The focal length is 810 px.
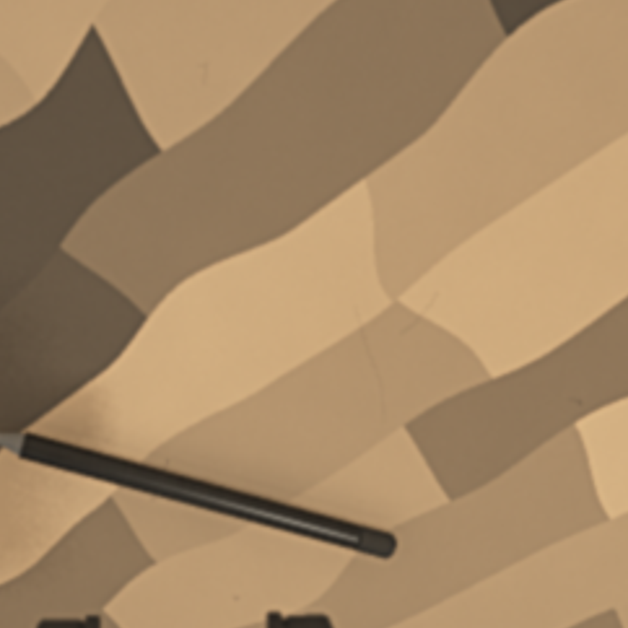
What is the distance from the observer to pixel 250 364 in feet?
0.65

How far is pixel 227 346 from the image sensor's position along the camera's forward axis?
19.4 centimetres

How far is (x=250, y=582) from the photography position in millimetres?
219

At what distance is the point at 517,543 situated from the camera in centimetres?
22.4

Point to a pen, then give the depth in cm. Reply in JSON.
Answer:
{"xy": [198, 494], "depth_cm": 20.0}

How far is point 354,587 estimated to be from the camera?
0.22 metres

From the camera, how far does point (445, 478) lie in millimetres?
215

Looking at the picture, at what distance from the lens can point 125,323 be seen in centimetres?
18.9
